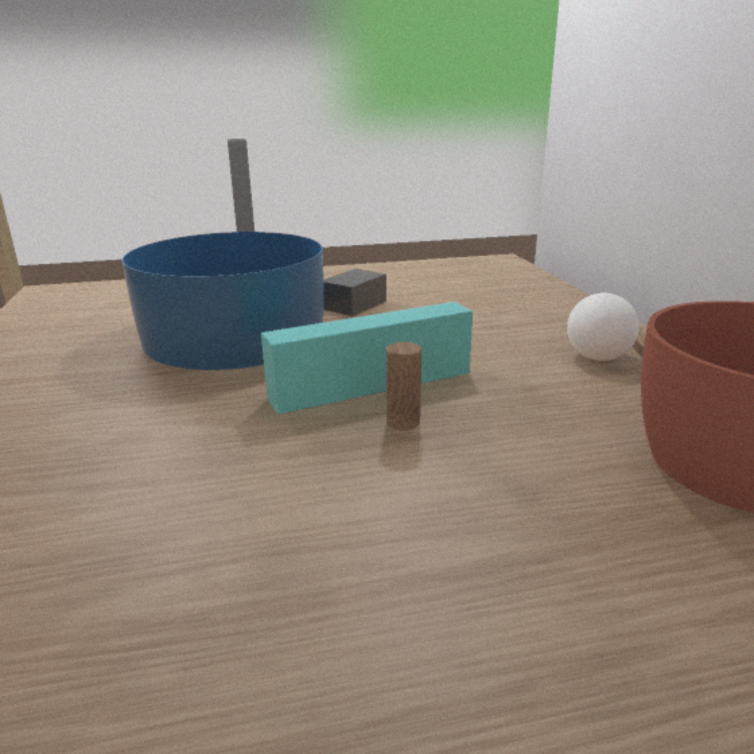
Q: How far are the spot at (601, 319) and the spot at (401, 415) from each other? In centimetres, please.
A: roughly 22.8 centimetres
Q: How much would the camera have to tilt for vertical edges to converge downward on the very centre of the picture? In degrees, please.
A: roughly 66 deg
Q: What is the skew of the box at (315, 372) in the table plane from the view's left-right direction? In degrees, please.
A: roughly 25 deg
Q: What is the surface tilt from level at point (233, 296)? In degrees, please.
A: roughly 89 deg
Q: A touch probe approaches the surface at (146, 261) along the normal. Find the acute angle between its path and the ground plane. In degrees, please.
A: roughly 0 deg
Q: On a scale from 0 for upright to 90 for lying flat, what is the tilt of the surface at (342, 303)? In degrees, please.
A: roughly 0 deg
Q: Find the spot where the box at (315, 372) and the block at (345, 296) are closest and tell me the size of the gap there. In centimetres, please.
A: roughly 17.6 centimetres
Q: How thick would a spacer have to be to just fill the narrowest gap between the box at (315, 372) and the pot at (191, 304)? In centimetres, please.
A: roughly 7.4 centimetres
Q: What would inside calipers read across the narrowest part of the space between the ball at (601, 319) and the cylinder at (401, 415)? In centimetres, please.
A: roughly 19.3 centimetres
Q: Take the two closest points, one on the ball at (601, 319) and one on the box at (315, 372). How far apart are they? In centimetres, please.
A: roughly 10.5 centimetres
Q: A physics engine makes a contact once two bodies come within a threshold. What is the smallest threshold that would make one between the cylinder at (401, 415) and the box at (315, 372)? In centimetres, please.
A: roughly 4.5 centimetres
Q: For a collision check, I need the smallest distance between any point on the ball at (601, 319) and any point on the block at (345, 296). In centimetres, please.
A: roughly 25.4 centimetres
